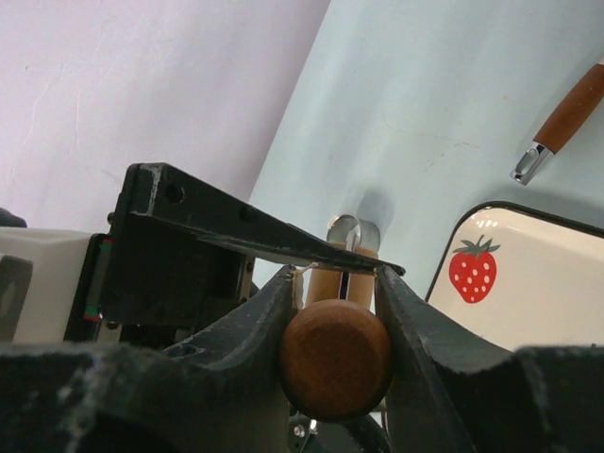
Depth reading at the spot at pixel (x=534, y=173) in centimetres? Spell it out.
Thirty-four centimetres.
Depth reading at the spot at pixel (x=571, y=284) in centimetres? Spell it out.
Thirty-one centimetres.
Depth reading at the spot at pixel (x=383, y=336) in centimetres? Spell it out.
Ten centimetres.
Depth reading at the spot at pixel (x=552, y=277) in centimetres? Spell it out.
Thirty-two centimetres.
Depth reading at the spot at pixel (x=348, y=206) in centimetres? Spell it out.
Fifty-four centimetres.
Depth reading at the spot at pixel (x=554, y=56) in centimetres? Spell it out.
Thirty-six centimetres.
